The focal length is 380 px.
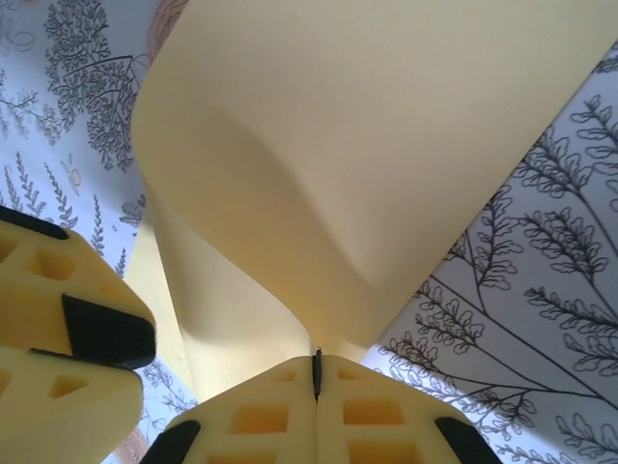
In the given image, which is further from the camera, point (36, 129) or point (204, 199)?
point (36, 129)

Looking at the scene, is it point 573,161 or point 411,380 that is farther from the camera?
point 411,380

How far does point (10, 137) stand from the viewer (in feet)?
0.653

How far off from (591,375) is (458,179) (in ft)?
0.164

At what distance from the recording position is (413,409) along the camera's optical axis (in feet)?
0.214

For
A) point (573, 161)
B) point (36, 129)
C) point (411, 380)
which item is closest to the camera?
point (573, 161)

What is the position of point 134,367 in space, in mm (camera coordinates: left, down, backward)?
(46, 35, -96)

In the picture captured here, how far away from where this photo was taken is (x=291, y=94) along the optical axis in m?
0.099

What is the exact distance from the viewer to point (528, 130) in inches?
3.00

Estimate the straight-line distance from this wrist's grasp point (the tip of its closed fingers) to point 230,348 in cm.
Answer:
2.9

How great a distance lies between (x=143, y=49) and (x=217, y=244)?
8.0 cm

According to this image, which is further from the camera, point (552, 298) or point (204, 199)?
point (204, 199)

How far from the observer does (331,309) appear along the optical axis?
4.06 inches

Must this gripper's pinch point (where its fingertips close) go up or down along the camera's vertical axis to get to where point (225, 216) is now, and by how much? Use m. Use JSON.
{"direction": "up", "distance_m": 0.040}

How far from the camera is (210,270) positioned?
106mm

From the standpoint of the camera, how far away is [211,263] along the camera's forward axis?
0.346ft

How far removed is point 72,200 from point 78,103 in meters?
0.046

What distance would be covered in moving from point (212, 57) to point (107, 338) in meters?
0.078

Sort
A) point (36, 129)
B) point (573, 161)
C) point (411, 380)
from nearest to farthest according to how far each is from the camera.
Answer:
point (573, 161) < point (411, 380) < point (36, 129)

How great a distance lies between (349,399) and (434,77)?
0.229 ft

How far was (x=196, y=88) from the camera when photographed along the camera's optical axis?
104 millimetres

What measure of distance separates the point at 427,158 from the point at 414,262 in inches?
1.01

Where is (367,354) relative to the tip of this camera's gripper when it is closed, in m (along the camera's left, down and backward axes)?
(-0.015, -0.001, -0.014)

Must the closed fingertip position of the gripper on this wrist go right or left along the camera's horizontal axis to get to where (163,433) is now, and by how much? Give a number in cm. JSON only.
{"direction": "left", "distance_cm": 2.5}

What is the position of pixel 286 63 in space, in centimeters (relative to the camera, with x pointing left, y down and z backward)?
(0.7, -4.4, -9.8)

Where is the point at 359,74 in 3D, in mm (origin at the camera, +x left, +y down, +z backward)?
(-12, -38, -92)

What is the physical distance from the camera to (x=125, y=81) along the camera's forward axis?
0.140 metres
